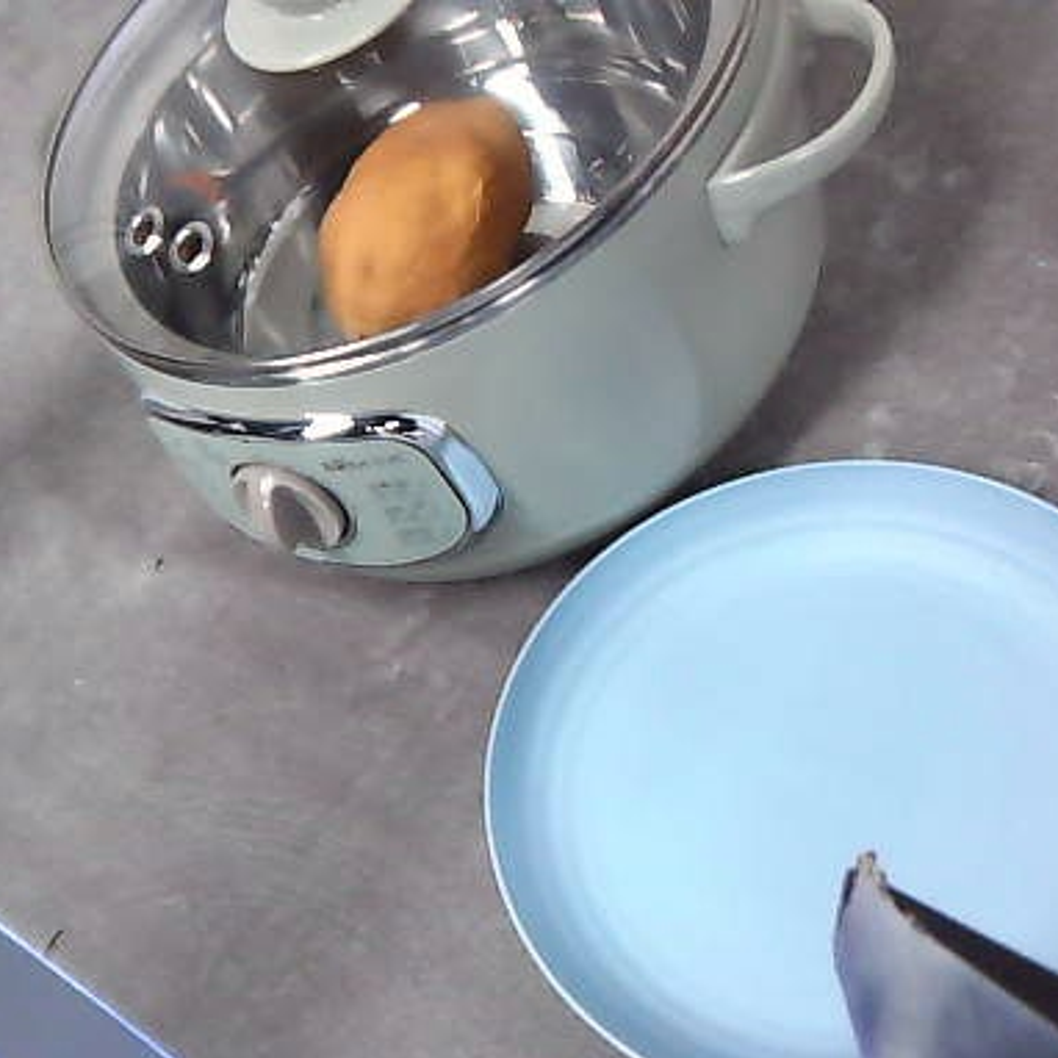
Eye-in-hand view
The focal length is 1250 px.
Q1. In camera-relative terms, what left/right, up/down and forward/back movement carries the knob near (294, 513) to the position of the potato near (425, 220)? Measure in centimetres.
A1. 4.1 cm right, 9.7 cm up and 1.6 cm forward

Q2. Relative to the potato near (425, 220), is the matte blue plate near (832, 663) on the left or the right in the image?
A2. right

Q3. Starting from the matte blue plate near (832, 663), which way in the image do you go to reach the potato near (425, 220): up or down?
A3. up

